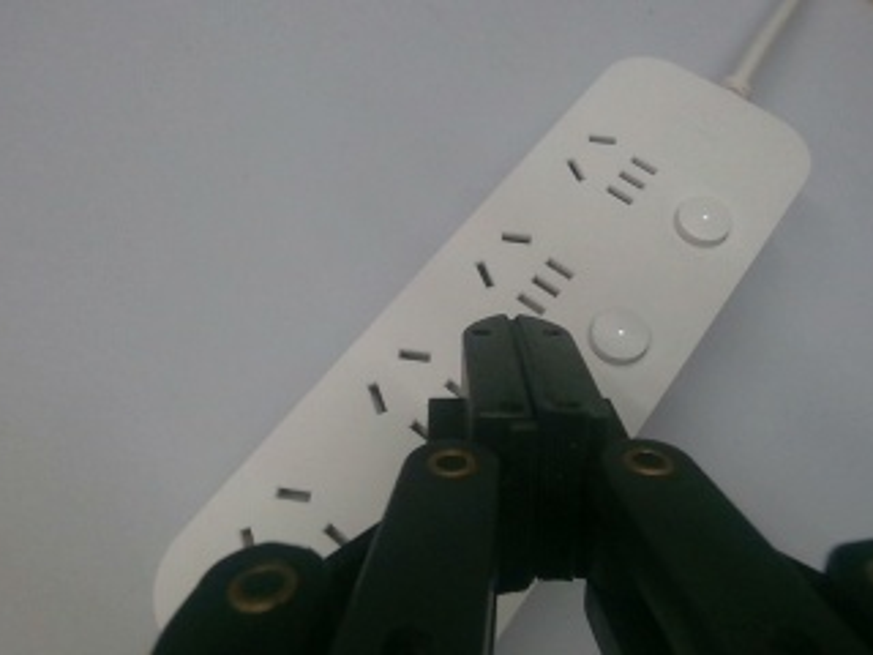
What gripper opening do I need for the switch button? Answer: roughly 0.015 meters
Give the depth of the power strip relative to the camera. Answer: 0.141 meters.
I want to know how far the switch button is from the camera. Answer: Close to 0.145 meters.
